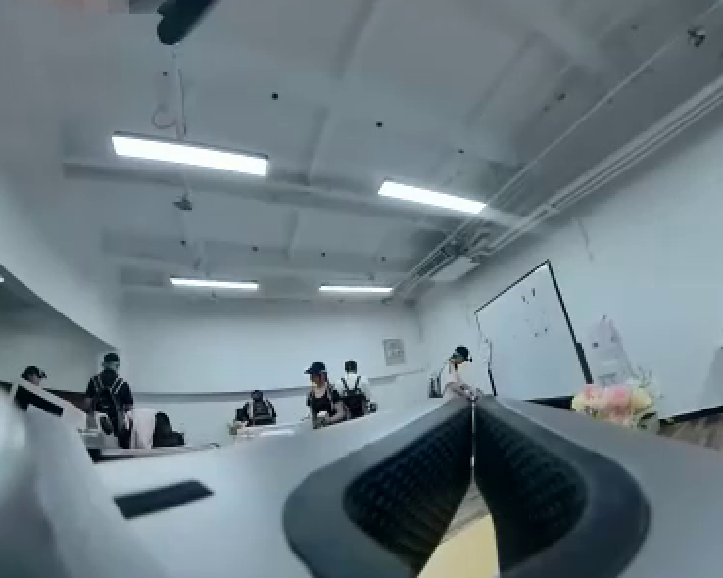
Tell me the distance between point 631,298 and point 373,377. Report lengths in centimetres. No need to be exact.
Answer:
approximately 504 centimetres
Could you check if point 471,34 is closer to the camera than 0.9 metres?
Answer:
no
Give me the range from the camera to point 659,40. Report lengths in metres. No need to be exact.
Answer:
approximately 1.42 metres
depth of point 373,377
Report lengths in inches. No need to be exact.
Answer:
approximately 247 inches
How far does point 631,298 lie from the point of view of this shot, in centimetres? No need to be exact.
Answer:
approximately 237 centimetres
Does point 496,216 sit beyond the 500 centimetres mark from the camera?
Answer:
no
